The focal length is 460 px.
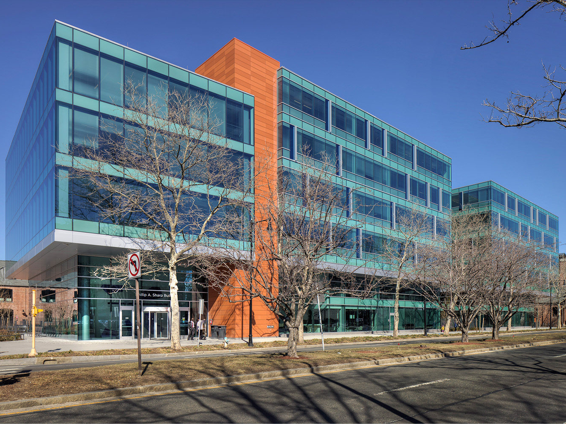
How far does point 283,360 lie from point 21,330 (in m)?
41.1

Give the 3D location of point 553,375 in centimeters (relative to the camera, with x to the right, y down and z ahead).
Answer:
(764, 462, 1297)

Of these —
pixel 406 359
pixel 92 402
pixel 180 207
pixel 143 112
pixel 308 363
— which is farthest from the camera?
pixel 180 207

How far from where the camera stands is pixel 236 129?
34.5m

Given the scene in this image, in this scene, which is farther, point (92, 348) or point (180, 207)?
point (180, 207)

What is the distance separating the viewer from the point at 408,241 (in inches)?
1531

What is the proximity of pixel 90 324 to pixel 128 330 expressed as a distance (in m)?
2.70

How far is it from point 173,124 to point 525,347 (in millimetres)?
23546

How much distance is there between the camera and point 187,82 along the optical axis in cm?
3209

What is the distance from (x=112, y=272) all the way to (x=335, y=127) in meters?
25.0

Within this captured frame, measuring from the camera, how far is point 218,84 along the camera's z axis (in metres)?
33.7

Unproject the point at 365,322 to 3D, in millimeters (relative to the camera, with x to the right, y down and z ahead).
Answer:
(8268, 11137, 46129)

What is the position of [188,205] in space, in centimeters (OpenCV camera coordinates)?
(-624, -41, 3031)

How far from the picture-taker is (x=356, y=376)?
12.5 m

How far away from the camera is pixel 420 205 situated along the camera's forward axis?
5319 centimetres

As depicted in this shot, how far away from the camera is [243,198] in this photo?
2176 cm

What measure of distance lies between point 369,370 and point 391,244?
33655 mm

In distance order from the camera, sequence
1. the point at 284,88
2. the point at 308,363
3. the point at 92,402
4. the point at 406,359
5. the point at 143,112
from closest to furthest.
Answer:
the point at 92,402
the point at 308,363
the point at 406,359
the point at 143,112
the point at 284,88

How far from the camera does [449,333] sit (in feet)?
153

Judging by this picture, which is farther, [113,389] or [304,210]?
[304,210]

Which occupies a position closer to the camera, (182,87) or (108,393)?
(108,393)

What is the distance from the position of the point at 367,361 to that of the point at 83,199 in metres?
19.1

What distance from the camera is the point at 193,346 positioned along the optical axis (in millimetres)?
24342
